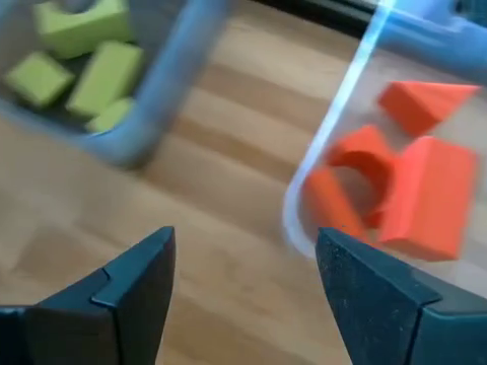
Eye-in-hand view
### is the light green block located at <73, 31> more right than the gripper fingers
no

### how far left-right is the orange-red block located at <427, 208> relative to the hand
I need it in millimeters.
right: 96 mm

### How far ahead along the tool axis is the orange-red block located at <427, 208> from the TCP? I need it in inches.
2.2 in

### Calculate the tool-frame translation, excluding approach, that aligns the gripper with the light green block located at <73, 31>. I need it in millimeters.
left: 116 mm, up: 76 mm

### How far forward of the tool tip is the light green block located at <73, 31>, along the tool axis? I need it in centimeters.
16.5 cm

